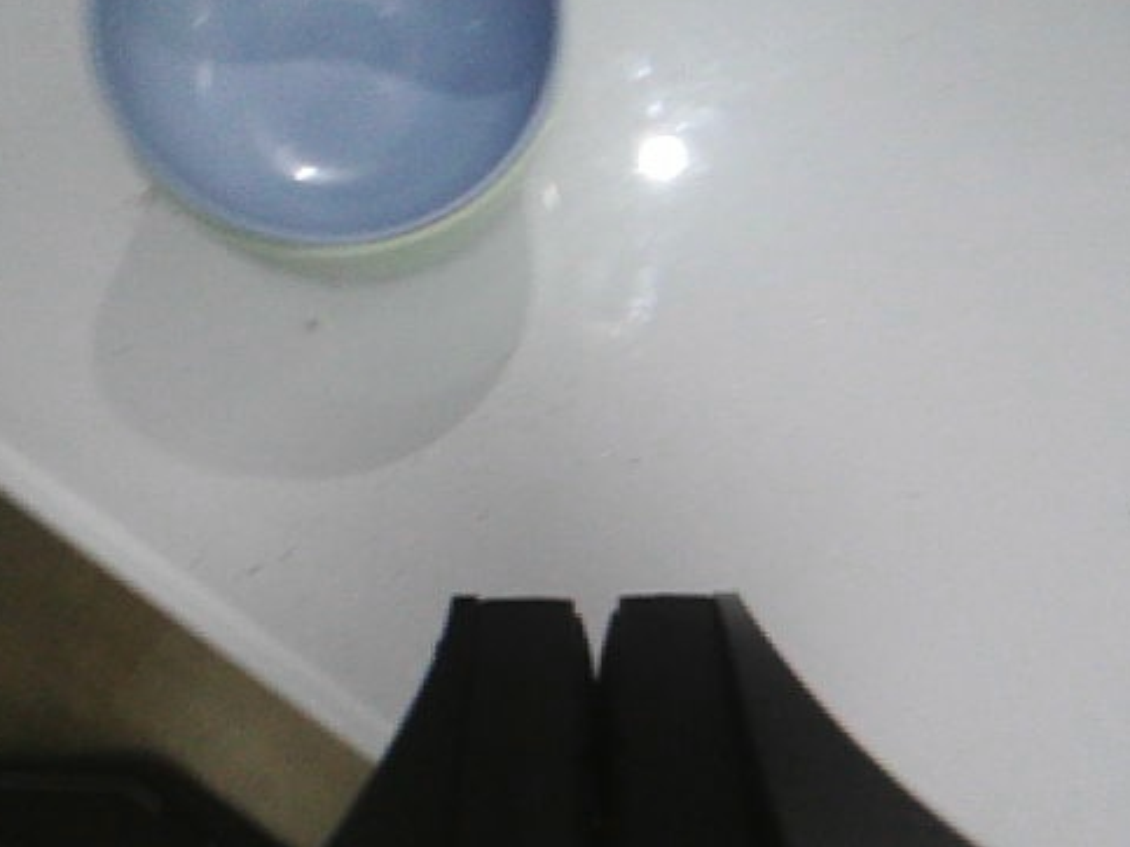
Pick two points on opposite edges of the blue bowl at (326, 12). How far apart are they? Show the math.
Real span: about 13.5 cm
Opposite edges: (92, 42), (555, 42)
Apparent span = 555 - 92 = 463 px
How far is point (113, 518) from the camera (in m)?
0.356
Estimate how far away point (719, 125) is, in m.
0.422
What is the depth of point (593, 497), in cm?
36.6
